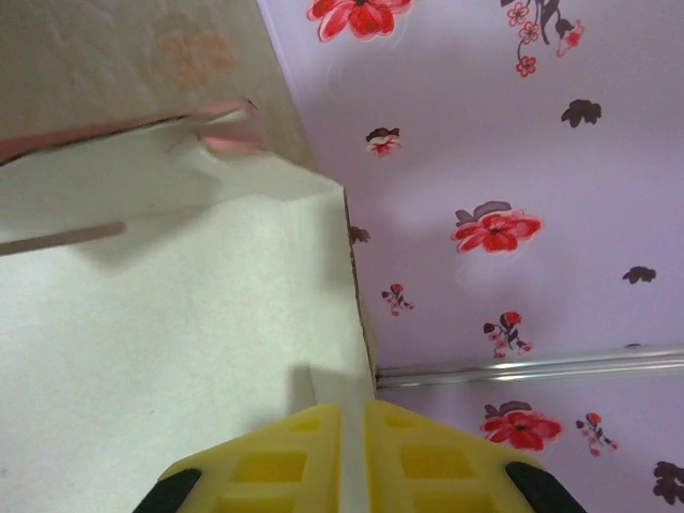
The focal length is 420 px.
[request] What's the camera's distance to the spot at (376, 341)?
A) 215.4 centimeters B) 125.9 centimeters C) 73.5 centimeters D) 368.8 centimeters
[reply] C
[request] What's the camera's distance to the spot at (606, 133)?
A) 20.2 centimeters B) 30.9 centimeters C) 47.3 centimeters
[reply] C
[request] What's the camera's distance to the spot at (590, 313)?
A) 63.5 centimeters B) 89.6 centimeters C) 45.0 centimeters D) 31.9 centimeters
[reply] A
